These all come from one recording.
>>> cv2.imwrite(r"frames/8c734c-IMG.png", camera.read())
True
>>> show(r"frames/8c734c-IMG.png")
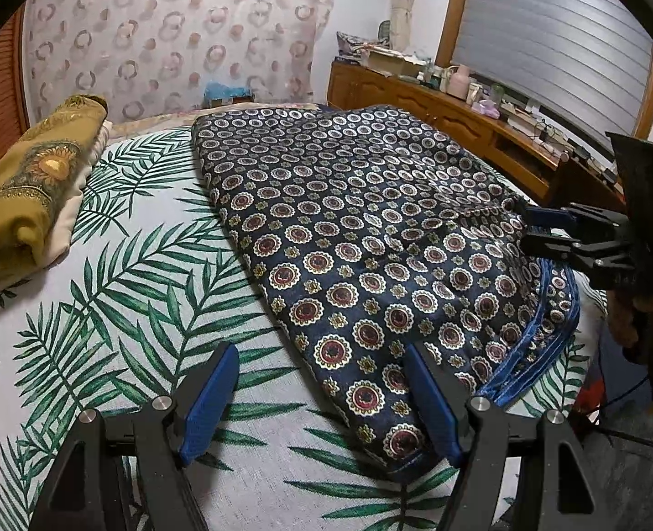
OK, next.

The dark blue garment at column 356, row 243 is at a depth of 7 in.
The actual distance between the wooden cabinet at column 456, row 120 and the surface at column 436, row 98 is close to 7 in.
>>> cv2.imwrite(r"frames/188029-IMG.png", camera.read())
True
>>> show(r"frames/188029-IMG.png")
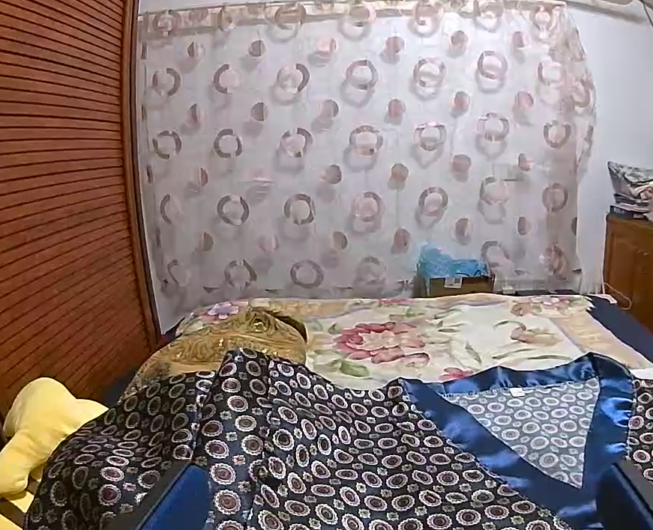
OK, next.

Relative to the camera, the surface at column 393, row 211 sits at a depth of 87 in.
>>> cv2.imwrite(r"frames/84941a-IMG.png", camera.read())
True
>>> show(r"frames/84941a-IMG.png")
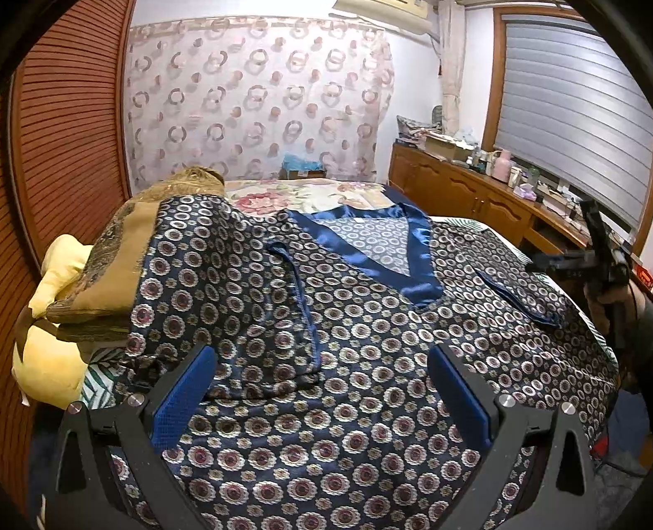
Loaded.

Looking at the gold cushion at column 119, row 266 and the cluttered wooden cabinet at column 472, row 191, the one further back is the cluttered wooden cabinet.
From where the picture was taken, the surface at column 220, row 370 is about 6 in away.
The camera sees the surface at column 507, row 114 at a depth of 55 in.
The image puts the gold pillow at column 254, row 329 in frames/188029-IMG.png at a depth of 17 in.
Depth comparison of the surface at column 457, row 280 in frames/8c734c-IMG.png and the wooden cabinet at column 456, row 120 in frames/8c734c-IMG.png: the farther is the wooden cabinet at column 456, row 120 in frames/8c734c-IMG.png.
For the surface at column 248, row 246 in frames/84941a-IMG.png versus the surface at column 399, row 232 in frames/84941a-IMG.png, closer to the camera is the surface at column 248, row 246 in frames/84941a-IMG.png.
